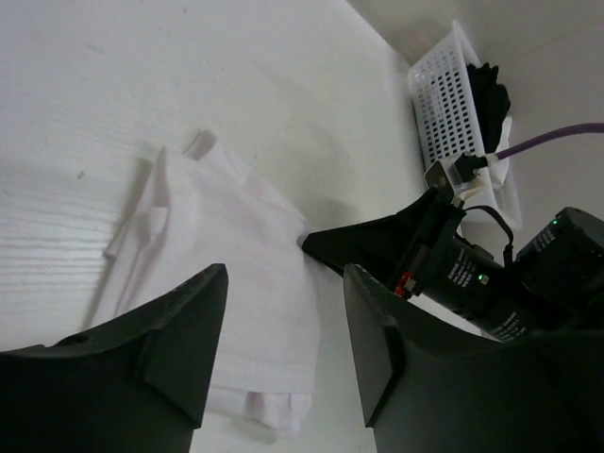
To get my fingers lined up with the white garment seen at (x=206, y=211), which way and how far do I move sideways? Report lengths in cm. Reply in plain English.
In the left-right direction, the white garment seen at (x=206, y=211) is displaced from the claw by 5 centimeters left.
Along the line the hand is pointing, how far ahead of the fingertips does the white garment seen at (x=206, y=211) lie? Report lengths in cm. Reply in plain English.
Depth-wise, along the approach, the white garment seen at (x=206, y=211) lies in front of the fingers by 8 centimeters.
